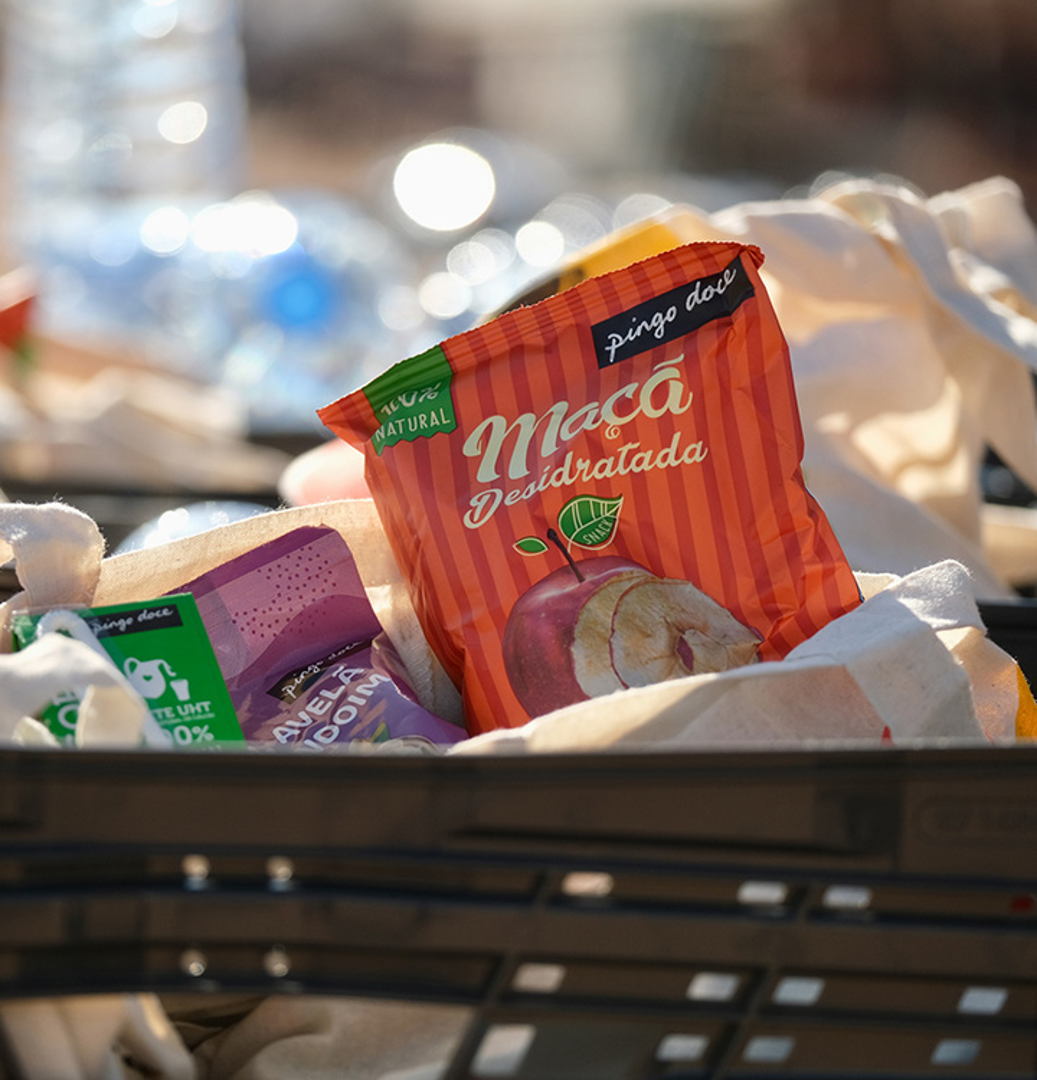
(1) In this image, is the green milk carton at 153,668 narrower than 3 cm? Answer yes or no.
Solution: no
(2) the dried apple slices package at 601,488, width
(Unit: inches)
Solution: approx. 5.5 in
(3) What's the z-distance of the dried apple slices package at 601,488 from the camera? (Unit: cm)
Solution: approx. 67.1 cm
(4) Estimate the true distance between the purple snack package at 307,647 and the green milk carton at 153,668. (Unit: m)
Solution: approx. 0.071 m
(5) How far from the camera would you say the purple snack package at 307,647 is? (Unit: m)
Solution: approx. 0.688 m
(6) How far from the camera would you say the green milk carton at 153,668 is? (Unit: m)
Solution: approx. 0.632 m
